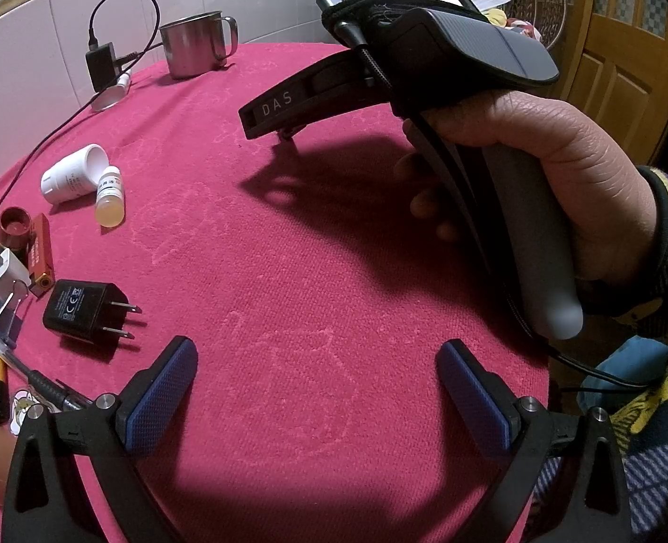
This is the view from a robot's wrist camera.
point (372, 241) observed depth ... 6 in
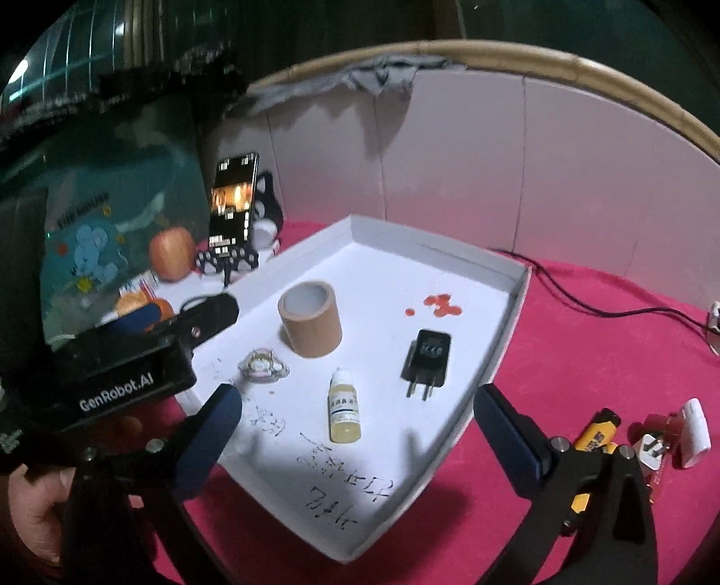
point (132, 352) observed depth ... 3 in
